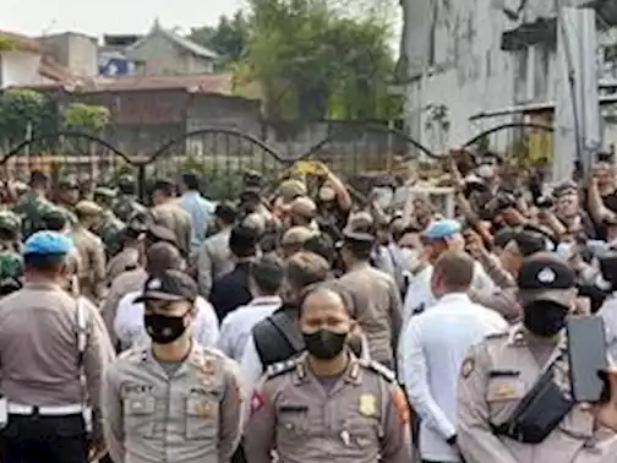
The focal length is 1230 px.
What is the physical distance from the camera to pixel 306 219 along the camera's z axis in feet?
31.1

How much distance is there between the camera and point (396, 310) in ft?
23.2

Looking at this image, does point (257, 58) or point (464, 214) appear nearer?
point (464, 214)

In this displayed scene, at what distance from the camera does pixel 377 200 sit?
1433cm

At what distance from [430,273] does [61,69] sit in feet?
214

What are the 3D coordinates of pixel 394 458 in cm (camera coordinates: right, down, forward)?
(33, 86, 466)

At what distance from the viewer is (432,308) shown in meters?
5.86

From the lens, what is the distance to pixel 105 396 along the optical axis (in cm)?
483

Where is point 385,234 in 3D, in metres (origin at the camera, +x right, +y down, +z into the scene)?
(0.58, 0.03, 9.60)

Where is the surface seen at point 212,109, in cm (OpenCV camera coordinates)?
(-388, -489, 4973)

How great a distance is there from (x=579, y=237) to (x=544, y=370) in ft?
18.4

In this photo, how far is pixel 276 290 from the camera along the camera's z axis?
6.11 m

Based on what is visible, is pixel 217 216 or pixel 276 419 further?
pixel 217 216

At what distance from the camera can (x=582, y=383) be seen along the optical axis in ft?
10.0

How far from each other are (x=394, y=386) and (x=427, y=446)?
1.09m

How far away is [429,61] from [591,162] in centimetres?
2908

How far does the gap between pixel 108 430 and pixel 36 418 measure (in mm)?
747

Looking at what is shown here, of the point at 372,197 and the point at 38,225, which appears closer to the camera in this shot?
the point at 38,225

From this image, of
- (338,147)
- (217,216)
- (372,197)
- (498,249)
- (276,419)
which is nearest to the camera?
(276,419)

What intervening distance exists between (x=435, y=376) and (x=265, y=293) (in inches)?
39.1

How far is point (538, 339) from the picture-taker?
14.9ft

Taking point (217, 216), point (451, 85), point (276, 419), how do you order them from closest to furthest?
point (276, 419), point (217, 216), point (451, 85)

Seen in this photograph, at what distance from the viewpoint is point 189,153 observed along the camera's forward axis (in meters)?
23.5
